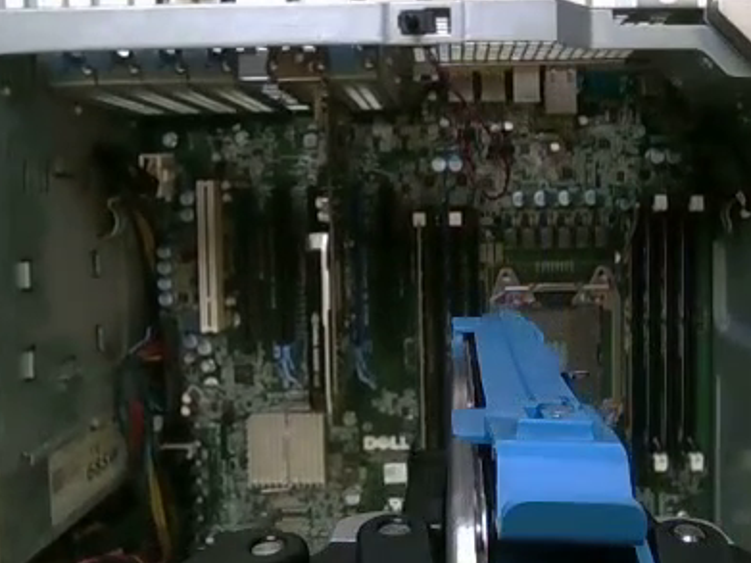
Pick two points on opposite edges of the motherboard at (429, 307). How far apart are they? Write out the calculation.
True span ~ 31.4 cm
Edge pixels: (166, 332), (702, 282)
Apparent span = sqrt((702 - 166)**2 + (332 - 282)**2) = 538 px
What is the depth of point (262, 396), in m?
0.447
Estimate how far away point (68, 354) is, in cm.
35.7
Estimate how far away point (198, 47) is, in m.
0.287
